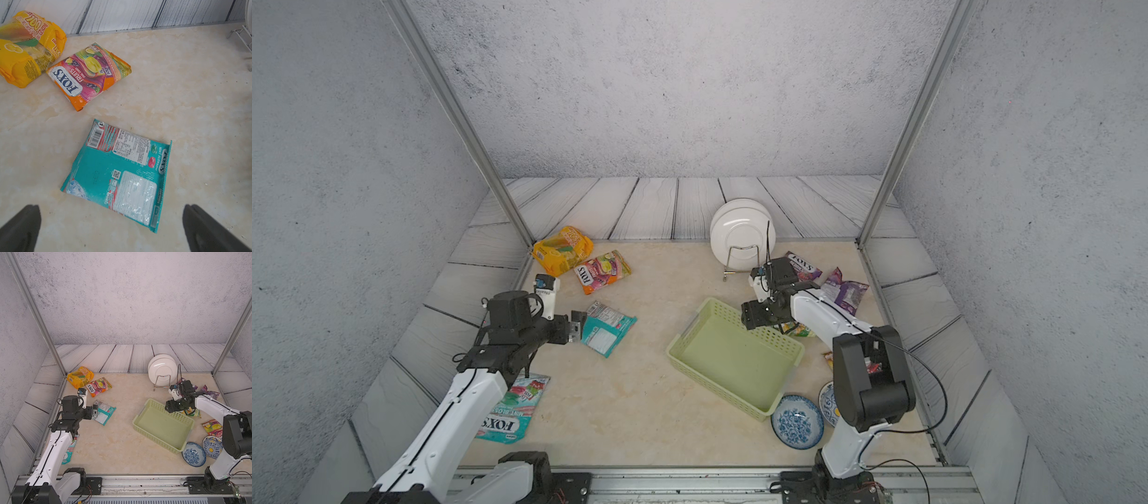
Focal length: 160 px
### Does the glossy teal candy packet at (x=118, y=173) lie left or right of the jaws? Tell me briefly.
Should be right.

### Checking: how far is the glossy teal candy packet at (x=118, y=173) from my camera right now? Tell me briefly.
About 26.0 centimeters.

